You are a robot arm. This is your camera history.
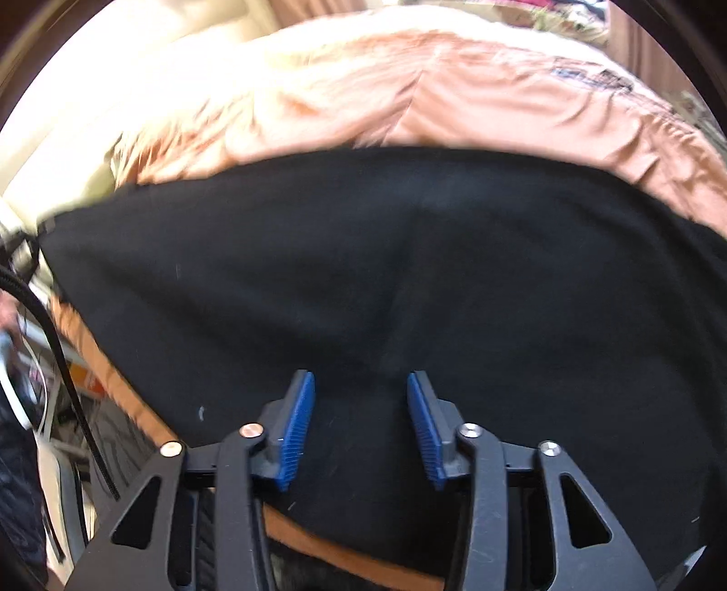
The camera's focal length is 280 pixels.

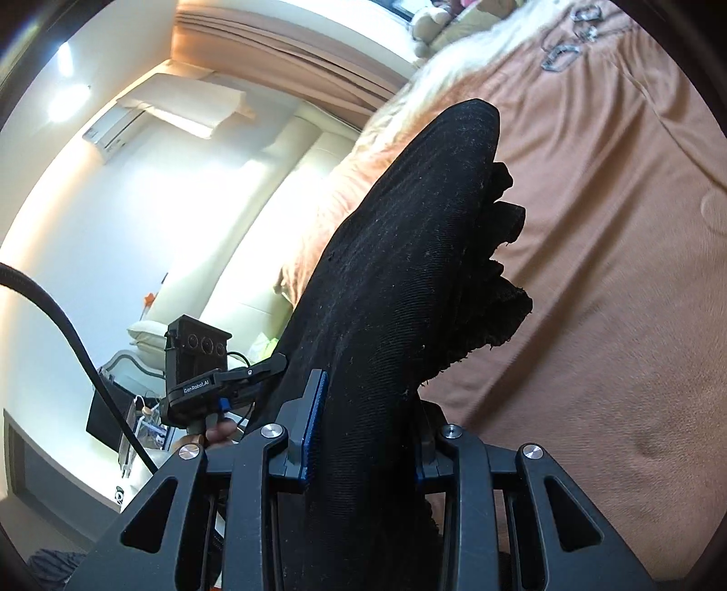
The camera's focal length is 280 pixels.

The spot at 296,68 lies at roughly 120.1 cm from the camera.
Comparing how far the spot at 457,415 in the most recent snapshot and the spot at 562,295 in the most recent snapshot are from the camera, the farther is the spot at 457,415 in the most recent snapshot.
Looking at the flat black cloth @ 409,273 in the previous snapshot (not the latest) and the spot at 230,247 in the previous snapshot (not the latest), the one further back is the spot at 230,247 in the previous snapshot (not the latest).
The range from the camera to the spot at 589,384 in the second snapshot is 15.0 cm.
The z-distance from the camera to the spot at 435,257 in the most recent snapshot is 9.3 cm.
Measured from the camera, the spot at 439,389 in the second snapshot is 30.3 cm away.
